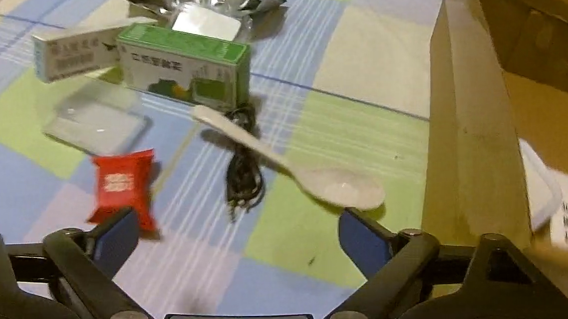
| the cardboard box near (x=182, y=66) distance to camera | 11.6 inches |
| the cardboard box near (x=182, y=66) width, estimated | 2.2 inches |
